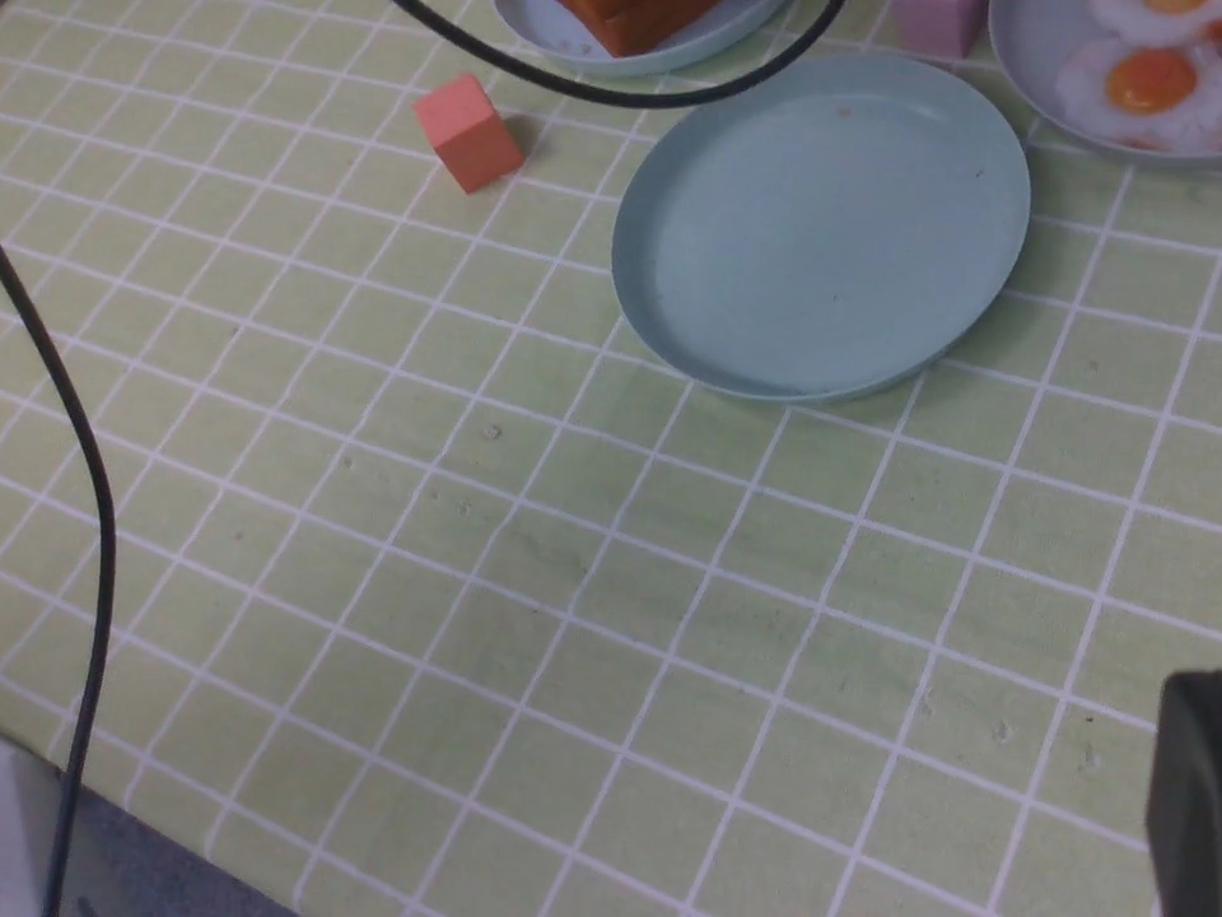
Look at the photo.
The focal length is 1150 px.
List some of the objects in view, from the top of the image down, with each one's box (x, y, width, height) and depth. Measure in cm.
light blue plate: [612, 56, 419, 345], 52.7 cm
orange cube: [412, 74, 111, 120], 57.2 cm

